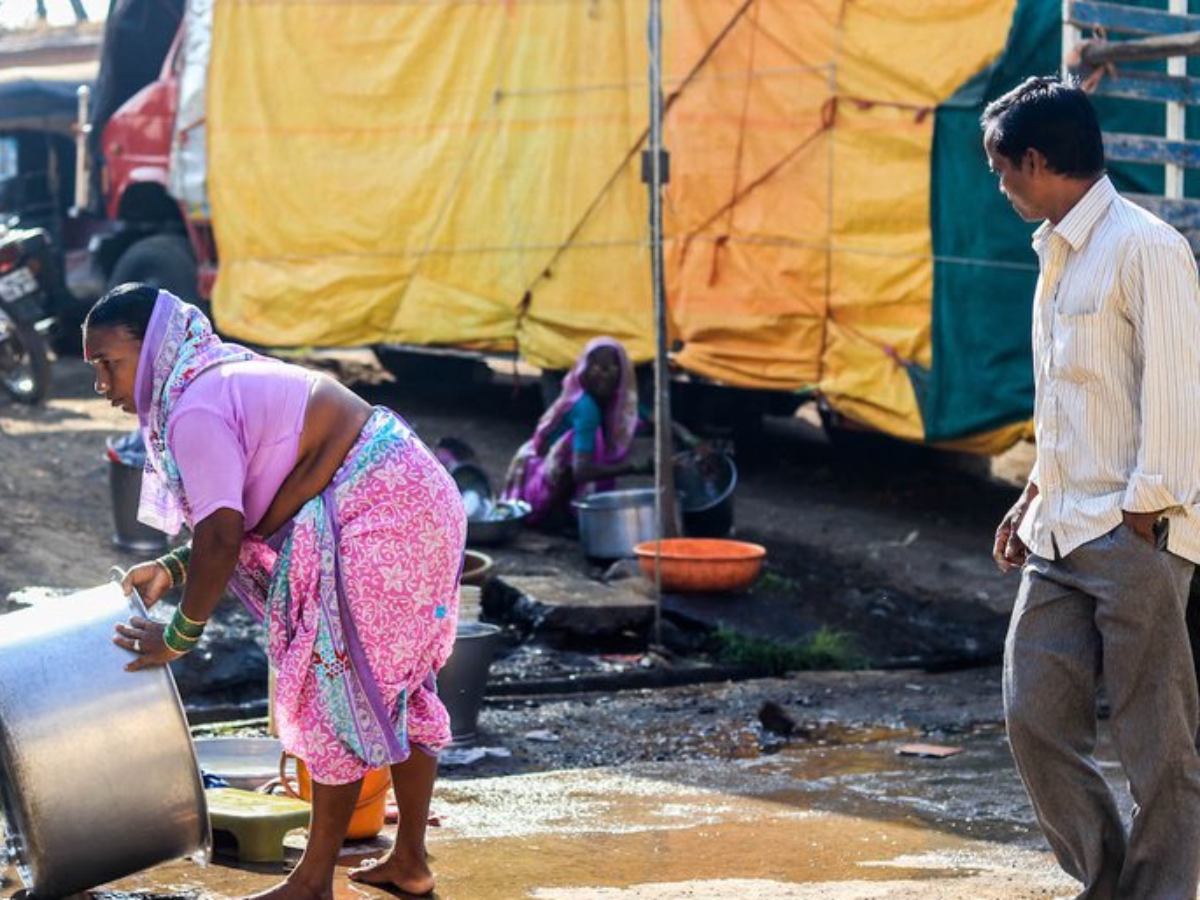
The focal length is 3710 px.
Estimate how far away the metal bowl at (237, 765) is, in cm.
1082.8
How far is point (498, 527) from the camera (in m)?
17.956
